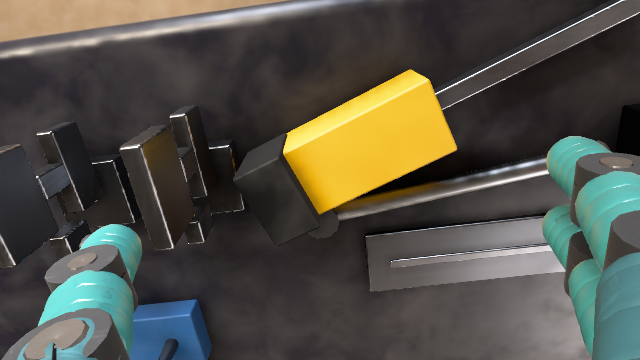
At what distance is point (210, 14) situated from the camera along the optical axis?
275 mm

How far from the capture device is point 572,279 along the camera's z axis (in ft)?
0.329

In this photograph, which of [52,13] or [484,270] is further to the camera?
[52,13]

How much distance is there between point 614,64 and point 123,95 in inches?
14.25

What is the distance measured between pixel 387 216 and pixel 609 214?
0.252 metres

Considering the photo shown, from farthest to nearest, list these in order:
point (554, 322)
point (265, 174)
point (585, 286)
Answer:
point (554, 322) > point (265, 174) > point (585, 286)

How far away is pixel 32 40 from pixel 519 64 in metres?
0.345

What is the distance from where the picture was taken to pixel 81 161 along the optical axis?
0.279m

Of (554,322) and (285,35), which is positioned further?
(554,322)

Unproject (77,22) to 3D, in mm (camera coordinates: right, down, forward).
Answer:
(-634, -412, 1013)

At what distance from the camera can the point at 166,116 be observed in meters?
0.297

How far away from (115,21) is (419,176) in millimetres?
1016

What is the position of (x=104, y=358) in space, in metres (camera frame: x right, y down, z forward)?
(-0.042, 0.035, 0.075)

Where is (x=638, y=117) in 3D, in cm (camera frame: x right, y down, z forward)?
(22.8, -4.5, 27.8)

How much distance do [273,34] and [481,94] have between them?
0.523 ft

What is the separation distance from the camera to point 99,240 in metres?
0.119

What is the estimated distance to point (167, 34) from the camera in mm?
275

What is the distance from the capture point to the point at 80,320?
3.15 inches

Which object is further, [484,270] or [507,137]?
[484,270]

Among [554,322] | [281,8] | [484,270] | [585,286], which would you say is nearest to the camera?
[585,286]

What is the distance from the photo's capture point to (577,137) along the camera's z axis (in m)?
0.114

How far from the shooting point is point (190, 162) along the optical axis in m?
0.247

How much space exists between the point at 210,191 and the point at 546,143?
266 mm
